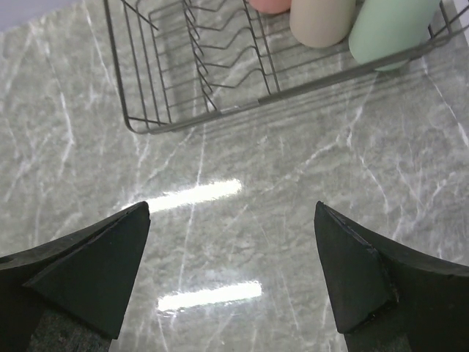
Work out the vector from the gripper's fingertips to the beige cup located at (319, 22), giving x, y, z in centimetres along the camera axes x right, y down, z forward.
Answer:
(10.4, -20.6, 20.3)
